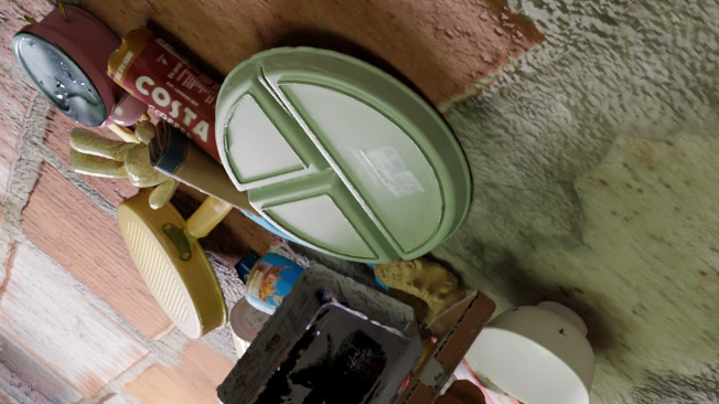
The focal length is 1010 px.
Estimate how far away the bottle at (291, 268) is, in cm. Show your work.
Endpoints: (232, 342), (414, 309)
Real size ≈ 19.8 cm
Apparent size = √((414 − 232)² + (342 − 309)²) = 185 px
Distance = focal length × real size ÷ apparent size = 1010 × 19.8 ÷ 185 = 108.1 cm
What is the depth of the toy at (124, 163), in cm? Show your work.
Endpoints: (70, 131), (179, 183)
Real size ≈ 12.1 cm
Apparent size = √((179 − 70)² + (183 − 131)²) = 121 px
Distance = focal length × real size ÷ apparent size = 1010 × 12.1 ÷ 121 = 101.0 cm
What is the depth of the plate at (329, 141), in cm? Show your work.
Endpoints: (217, 154), (465, 154)
Real size ≈ 20.6 cm
Apparent size = 465 − 217 = 248 px
Distance = focal length × real size ÷ apparent size = 1010 × 20.6 ÷ 248 = 83.9 cm
